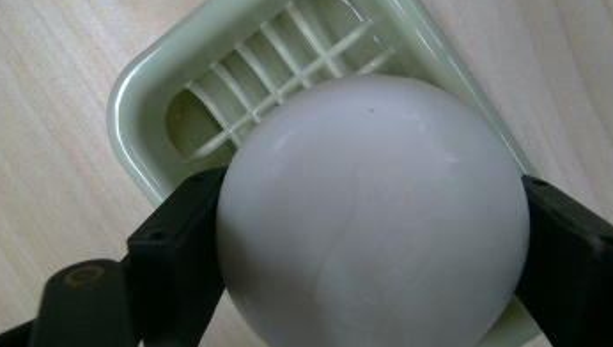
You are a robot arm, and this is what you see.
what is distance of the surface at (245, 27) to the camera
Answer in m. 0.096 meters
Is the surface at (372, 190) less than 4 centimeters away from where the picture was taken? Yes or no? No
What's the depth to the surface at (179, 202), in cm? 7.9 centimeters
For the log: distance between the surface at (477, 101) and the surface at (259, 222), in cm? 6.2 centimeters
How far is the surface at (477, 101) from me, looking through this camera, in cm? 9.4 centimeters
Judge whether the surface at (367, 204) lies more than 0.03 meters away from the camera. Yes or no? Yes
